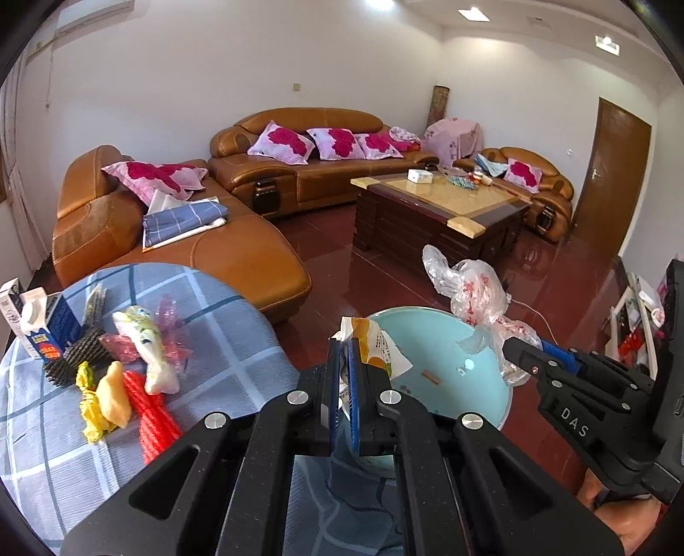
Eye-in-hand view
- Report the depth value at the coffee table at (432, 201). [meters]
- 1.257 meters
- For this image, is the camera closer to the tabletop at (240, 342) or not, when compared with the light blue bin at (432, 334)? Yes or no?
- yes
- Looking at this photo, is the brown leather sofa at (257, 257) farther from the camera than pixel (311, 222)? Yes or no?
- no
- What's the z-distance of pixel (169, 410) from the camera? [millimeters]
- 200 millimeters
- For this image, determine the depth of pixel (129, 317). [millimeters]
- 201 millimeters
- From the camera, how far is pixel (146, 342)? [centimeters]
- 18.2 centimeters
